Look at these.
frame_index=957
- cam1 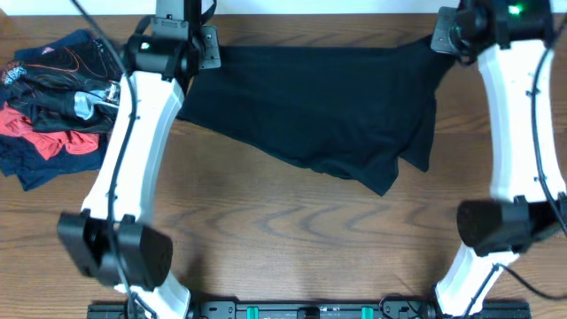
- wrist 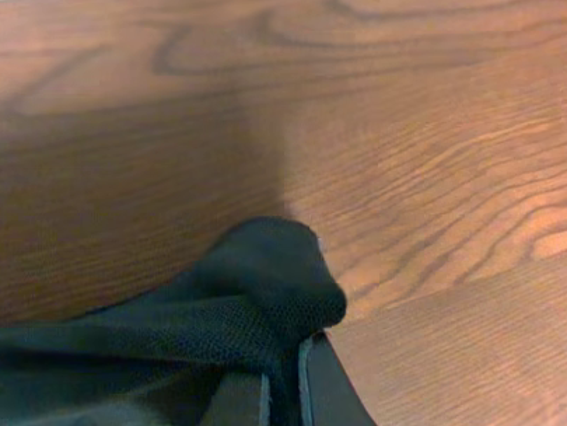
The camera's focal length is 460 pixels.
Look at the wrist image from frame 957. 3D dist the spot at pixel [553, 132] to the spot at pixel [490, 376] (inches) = 9.2
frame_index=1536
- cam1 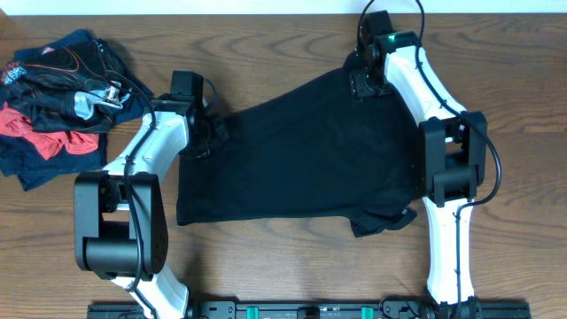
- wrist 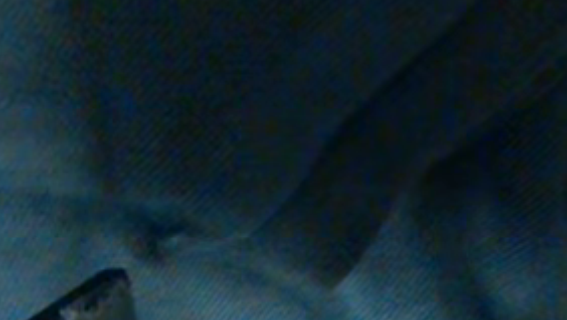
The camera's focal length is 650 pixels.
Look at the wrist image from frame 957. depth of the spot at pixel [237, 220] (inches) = 15.2
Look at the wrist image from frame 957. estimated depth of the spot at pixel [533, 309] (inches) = 16.0
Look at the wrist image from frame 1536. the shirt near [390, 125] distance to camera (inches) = 4.1
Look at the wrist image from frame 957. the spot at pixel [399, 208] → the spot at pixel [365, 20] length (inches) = 7.0
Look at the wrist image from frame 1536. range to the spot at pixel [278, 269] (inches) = 4.6
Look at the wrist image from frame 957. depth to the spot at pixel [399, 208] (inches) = 15.9
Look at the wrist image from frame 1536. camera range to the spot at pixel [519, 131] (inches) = 4.3
